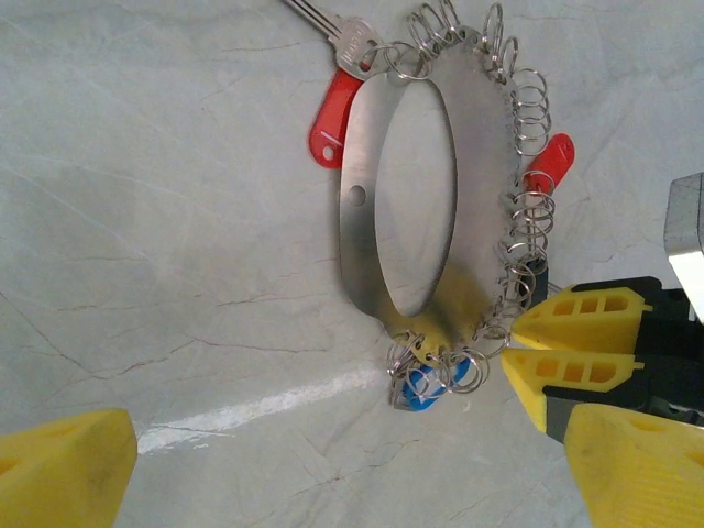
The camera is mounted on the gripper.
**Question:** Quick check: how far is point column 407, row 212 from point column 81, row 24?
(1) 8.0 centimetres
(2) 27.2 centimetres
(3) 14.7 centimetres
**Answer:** (3)

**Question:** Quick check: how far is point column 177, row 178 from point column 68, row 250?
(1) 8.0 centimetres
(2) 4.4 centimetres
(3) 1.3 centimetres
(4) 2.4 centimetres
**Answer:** (2)

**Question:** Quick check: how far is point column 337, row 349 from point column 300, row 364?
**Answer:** 1.9 centimetres

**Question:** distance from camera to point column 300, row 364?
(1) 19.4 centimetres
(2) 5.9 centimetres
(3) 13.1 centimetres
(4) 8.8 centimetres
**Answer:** (1)

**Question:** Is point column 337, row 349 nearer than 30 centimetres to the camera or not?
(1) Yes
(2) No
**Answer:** (1)

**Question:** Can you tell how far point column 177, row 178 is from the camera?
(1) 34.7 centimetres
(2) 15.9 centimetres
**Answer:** (2)

